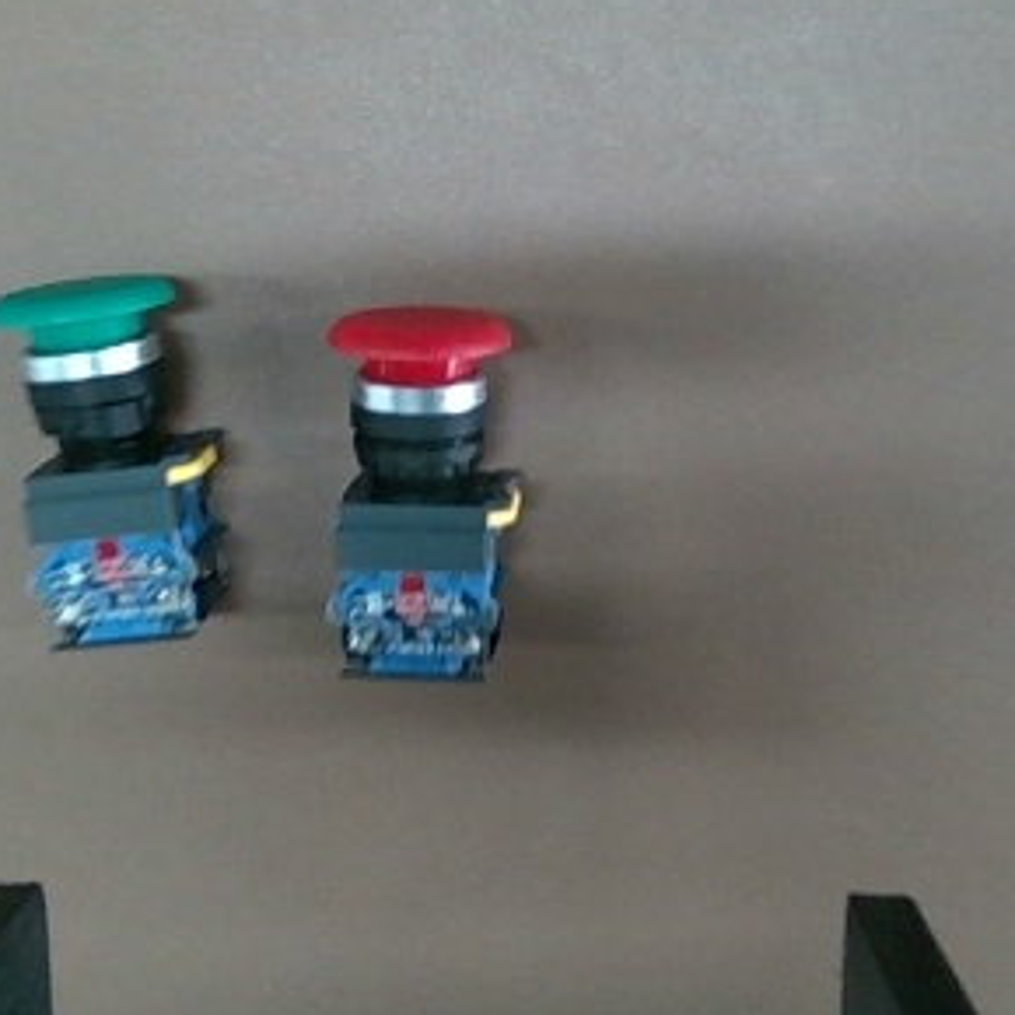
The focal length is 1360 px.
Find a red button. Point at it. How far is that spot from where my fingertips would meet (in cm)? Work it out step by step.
Where the fingertips would meet: at (458, 929), depth ≈ 16.4 cm
Red button: at (411, 344), depth ≈ 27.6 cm
Ahead = object depth - fingertip depth = 27.6 - 16.4 = 11.2 cm
Right of the fingertips ≈ -1.7 cm
Down from the fingertips ≈ -7.8 cm
Total distance = sqrt(ahead^2 + right^2 + down^2) = sqrt(11.2^2 + (-1.7)^2 + (-7.8)^2) = 13.8 cm
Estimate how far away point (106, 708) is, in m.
0.330
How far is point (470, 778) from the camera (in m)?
0.329
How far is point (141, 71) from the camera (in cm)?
29.9
